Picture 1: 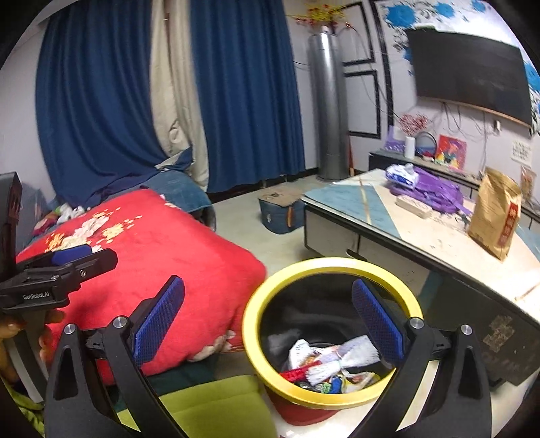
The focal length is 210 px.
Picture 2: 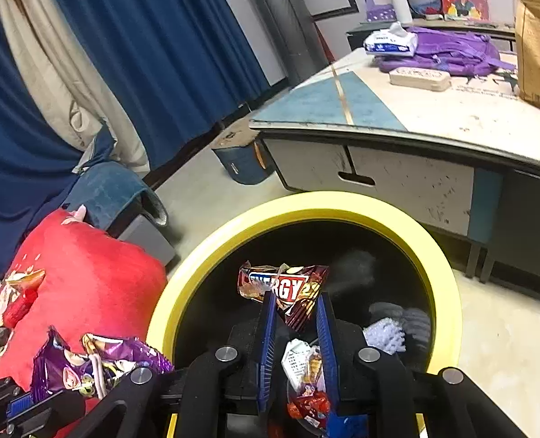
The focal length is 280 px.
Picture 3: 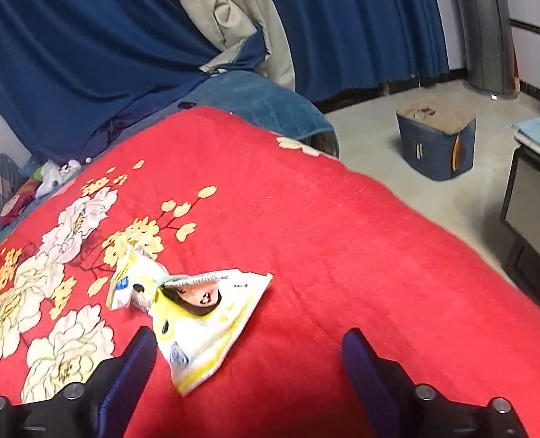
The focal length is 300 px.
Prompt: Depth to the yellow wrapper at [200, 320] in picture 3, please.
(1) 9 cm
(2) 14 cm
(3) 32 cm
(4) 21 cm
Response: (2)

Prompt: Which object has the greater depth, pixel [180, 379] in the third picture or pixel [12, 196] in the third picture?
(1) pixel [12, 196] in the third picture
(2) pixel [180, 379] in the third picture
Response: (1)

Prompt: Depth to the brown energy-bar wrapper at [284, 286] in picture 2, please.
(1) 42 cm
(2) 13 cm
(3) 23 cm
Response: (2)

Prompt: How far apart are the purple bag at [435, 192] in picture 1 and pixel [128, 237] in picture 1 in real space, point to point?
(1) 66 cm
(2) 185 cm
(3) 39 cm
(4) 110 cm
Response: (4)

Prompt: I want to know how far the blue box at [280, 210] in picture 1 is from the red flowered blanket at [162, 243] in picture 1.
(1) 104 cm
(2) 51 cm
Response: (1)

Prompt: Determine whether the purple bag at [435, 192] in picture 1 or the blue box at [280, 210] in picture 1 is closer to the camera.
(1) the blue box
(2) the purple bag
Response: (2)

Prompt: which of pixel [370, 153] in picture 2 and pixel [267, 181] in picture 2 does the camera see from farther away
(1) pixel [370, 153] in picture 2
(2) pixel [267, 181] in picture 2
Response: (2)

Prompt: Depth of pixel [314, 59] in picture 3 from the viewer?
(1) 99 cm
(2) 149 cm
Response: (2)

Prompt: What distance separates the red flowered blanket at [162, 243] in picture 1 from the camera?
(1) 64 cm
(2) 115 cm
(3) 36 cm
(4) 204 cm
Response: (3)

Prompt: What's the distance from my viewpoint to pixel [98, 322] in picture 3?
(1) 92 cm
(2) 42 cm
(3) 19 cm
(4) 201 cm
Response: (3)

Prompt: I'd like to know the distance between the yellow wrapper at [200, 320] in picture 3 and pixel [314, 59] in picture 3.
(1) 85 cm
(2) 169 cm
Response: (2)

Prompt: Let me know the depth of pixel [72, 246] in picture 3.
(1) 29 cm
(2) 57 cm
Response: (1)

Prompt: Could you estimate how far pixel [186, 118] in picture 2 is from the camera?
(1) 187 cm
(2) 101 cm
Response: (1)

